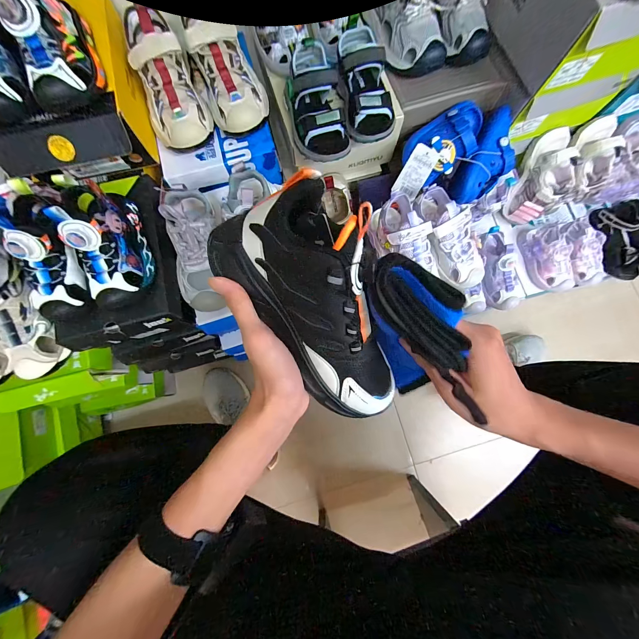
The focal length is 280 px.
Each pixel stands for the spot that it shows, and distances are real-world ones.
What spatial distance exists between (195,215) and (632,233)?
1.030 m

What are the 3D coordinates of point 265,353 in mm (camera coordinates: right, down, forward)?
(-43, 27, 222)

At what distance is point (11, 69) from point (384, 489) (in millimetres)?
1020

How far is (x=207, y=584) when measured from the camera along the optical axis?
337 millimetres

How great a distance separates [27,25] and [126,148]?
0.470 feet

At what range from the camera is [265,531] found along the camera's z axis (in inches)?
15.59

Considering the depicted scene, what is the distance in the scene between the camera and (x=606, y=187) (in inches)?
26.95

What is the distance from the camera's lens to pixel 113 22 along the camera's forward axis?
0.428 meters

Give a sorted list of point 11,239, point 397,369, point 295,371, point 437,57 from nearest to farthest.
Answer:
point 295,371 < point 397,369 < point 11,239 < point 437,57

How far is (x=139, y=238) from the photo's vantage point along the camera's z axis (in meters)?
0.414

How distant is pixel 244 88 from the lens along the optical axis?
17.80 inches

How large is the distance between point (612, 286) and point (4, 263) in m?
1.395

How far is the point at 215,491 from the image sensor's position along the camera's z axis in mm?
216

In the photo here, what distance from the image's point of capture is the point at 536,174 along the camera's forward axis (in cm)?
62.1

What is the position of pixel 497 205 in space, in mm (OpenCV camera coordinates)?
(400, -256, 627)

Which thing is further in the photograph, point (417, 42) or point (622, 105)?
point (622, 105)

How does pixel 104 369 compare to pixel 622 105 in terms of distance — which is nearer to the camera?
pixel 104 369

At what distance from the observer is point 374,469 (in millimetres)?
757

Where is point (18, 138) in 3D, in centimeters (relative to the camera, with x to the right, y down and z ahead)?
(-40.2, -24.2, 37.3)

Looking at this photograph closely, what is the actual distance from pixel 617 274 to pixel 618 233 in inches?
4.12

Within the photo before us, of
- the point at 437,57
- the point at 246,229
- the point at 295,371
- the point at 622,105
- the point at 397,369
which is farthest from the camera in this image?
the point at 622,105

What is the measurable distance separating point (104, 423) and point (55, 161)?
0.649 m

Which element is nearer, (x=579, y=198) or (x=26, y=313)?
(x=26, y=313)
